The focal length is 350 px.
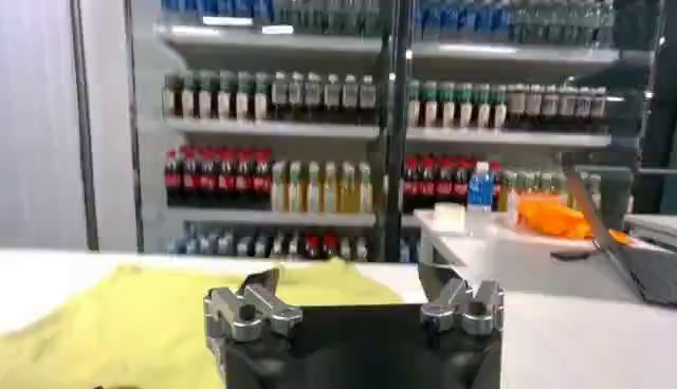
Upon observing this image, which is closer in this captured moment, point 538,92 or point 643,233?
point 643,233

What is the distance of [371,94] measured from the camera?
4.641 feet

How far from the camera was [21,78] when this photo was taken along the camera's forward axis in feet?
6.16

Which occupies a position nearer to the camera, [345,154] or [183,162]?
[183,162]

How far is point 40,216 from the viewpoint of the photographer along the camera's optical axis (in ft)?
6.57

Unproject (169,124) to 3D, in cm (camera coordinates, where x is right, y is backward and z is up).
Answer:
(-68.4, -137.9, 30.4)

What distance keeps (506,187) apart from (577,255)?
67.9 centimetres

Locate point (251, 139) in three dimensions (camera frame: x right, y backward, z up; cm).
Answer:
(-43.7, -167.6, 29.7)

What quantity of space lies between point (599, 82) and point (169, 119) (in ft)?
5.96

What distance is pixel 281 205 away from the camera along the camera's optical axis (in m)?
1.43

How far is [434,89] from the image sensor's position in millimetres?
1414

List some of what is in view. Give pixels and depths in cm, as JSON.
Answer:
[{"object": "shirt", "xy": [128, 318], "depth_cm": 47.4}]

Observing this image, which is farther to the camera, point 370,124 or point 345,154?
point 345,154

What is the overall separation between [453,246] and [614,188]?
101.9 centimetres

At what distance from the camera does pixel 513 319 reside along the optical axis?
519 mm

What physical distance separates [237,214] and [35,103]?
1.48 m

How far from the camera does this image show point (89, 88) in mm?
1897

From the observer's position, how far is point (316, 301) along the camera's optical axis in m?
0.55
